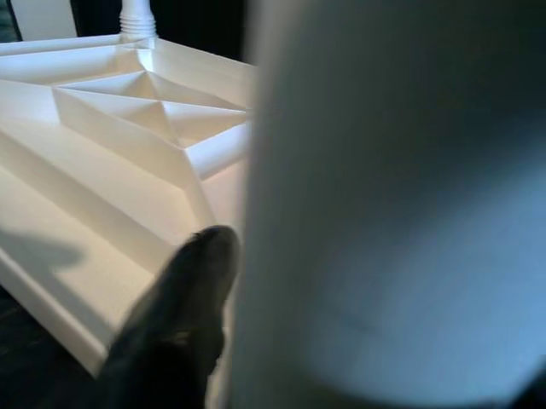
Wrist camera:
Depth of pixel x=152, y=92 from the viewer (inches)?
14.4 in
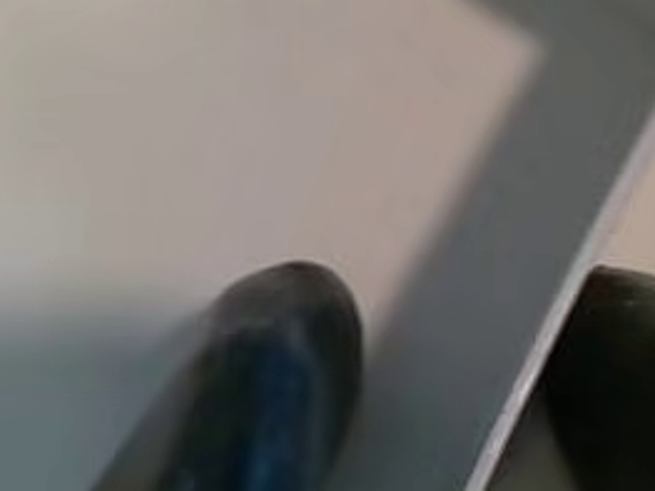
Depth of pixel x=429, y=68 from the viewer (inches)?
4.9 in
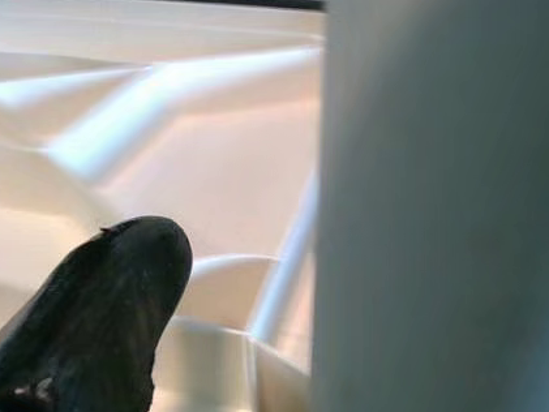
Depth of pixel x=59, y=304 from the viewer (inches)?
2.7 in
